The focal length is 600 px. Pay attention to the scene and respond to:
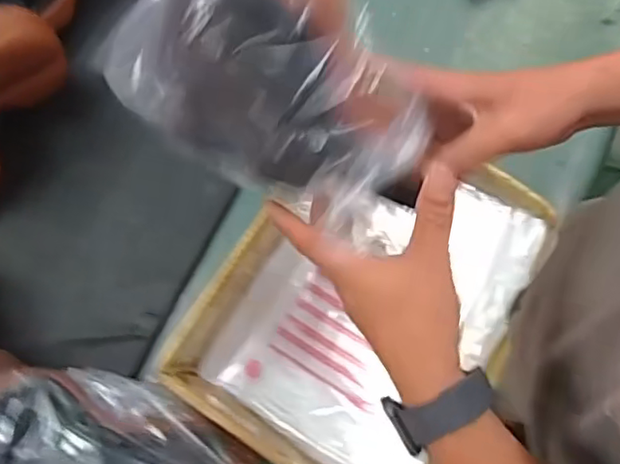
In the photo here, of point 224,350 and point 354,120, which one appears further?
point 224,350

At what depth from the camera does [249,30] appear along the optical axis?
37.8cm

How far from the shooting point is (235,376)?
747mm

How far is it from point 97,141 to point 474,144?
0.638 metres

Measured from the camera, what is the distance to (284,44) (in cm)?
37.3

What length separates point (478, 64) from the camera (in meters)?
0.886

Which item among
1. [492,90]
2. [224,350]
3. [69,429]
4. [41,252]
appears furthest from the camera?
[41,252]

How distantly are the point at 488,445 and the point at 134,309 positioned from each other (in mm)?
533

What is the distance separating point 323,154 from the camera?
1.406 feet

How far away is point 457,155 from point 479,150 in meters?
0.015

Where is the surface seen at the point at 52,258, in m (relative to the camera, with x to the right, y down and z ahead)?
(-0.364, 0.036, 0.841)

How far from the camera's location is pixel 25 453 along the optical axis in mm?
508

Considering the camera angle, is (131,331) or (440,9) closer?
(131,331)

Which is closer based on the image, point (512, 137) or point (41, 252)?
point (512, 137)

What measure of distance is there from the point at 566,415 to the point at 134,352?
1.803 ft

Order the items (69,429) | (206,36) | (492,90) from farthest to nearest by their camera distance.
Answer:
1. (69,429)
2. (492,90)
3. (206,36)

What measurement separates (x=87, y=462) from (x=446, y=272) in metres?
0.347

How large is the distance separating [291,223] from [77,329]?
482 mm

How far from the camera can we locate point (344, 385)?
74.2 centimetres

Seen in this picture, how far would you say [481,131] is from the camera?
1.346 ft

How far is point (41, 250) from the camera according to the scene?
0.850m

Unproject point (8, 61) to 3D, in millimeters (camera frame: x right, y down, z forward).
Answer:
(-384, -217, 744)

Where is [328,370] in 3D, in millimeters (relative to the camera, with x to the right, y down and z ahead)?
(23, 171, 752)
